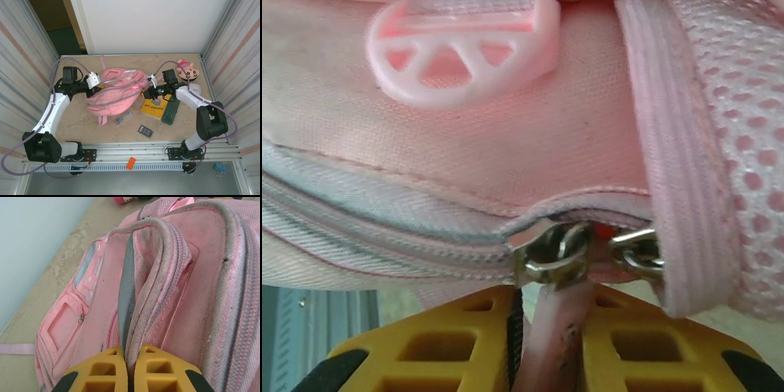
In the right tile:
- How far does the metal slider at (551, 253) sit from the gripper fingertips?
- 2.8 centimetres
